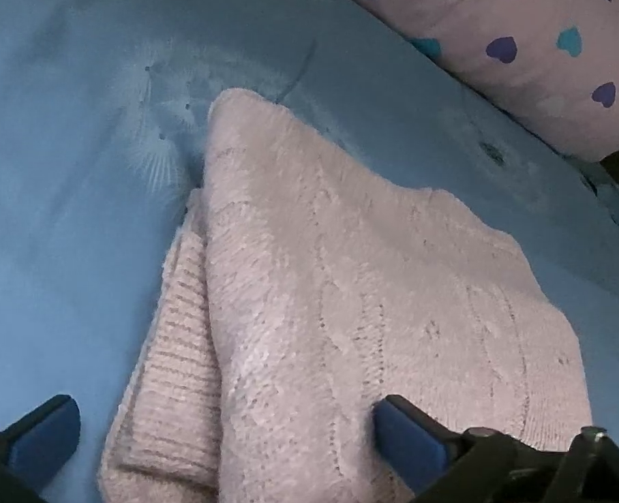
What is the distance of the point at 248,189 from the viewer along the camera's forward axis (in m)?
0.167

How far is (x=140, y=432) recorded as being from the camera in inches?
5.01

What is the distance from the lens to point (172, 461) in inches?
5.00

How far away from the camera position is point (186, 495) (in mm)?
130

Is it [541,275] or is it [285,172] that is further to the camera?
[541,275]

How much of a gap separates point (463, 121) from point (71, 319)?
20.29 inches

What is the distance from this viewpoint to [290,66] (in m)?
0.389

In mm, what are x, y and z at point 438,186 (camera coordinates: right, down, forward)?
(103, -52, 398)

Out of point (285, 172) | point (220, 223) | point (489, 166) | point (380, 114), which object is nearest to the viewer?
point (220, 223)

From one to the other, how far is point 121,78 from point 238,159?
0.134 metres

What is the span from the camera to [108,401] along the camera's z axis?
155mm

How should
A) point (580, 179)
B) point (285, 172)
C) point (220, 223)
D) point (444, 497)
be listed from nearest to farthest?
point (444, 497) < point (220, 223) < point (285, 172) < point (580, 179)

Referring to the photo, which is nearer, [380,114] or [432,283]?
[432,283]

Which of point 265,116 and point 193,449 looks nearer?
point 193,449

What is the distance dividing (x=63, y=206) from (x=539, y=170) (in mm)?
610

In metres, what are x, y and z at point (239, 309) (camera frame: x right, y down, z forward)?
(-0.020, 0.016, 0.143)

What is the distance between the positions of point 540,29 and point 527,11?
0.031 metres

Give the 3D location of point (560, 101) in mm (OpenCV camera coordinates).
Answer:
(365, -215, 646)

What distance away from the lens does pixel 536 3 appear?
0.563 metres

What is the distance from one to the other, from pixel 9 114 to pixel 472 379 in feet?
0.754

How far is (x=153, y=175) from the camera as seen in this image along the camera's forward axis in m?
0.230

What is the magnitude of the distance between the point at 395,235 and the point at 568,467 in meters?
0.140

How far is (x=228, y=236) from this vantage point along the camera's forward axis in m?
0.157
